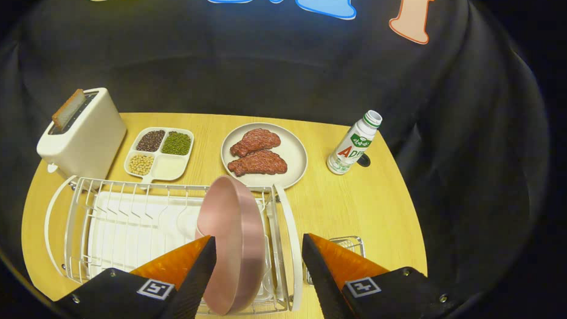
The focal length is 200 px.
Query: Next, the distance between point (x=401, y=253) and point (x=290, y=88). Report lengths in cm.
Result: Approximately 59.1 cm.
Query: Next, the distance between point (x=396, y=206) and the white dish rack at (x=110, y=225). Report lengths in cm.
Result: Approximately 69.3 cm.
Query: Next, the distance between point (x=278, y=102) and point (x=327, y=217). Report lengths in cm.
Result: Approximately 39.7 cm.
